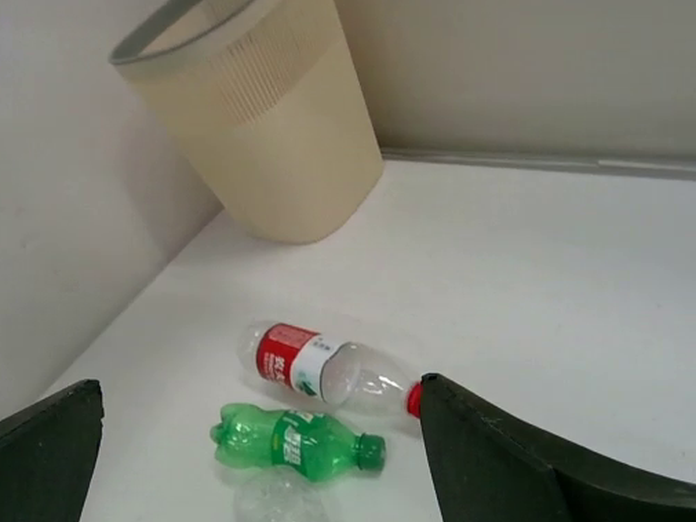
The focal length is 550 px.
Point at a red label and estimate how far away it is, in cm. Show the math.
Location: (284, 340)
Endpoints: (268, 378), (294, 327)
Size in pixels = sqrt((294 - 268)**2 + (378 - 327)**2) = 57 px
True size ~ 5.8 cm
Distance = focal length * true size / size in pixels = 550 * 5.8 / 57 = 56.0 cm
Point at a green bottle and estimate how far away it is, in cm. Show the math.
Location: (254, 437)
Endpoints: (211, 433), (383, 456)
Size in pixels = sqrt((383 - 211)**2 + (456 - 433)**2) = 174 px
True size ~ 16.1 cm
Distance = focal length * true size / size in pixels = 550 * 16.1 / 174 = 50.9 cm
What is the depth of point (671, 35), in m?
0.49
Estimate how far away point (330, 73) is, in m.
0.64
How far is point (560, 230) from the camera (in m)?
0.56
